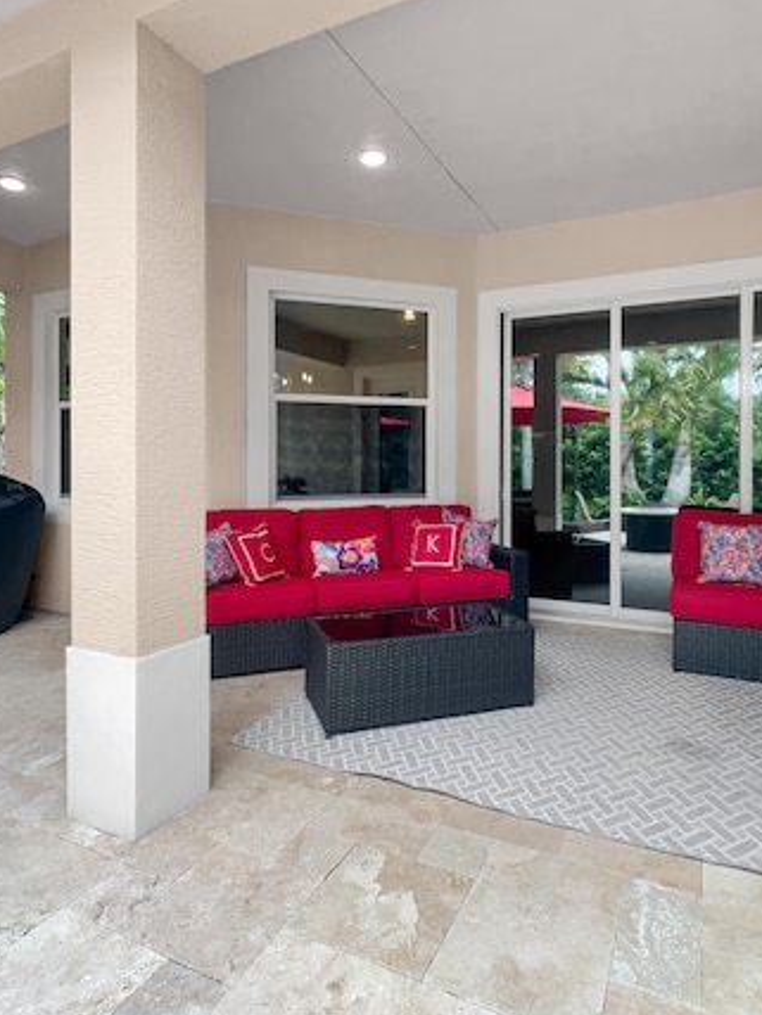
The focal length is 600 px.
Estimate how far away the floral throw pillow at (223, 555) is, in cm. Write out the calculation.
Opposite edges: (216, 526), (223, 584)
Real size ~ 34.3 cm
Size in the image = sqrt((223 - 216)**2 + (584 - 526)**2) = 58 px
Distance from the camera = focal length * real size / size in the image = 600 * 34.3 / 58 = 354.8 cm
